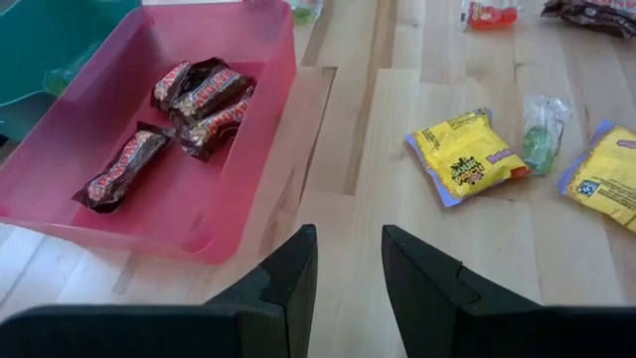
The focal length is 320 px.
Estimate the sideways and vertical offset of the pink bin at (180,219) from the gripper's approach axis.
Left 5.2 inches / down 2.7 inches.
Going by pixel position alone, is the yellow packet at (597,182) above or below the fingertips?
Above.
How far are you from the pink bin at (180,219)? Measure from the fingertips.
8.4 inches.
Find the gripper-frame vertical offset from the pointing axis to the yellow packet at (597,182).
Down 0.9 inches.
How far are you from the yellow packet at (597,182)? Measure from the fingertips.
8.8 inches.
